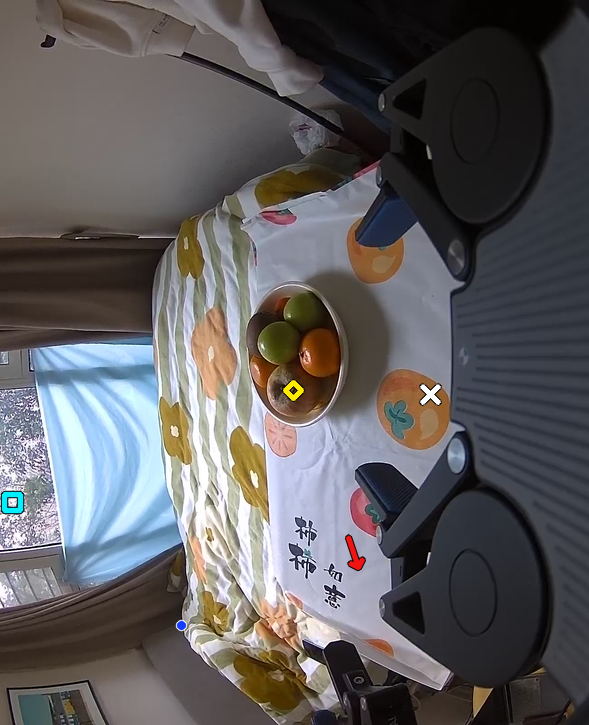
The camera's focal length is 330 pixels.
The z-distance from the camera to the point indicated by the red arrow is 426 mm.
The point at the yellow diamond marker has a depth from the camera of 422 mm.
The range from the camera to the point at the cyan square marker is 1207 mm.
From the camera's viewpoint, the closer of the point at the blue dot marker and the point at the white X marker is the point at the white X marker.
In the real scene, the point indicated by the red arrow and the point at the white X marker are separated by 289 mm, point to point.
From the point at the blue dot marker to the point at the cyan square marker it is 1143 mm.
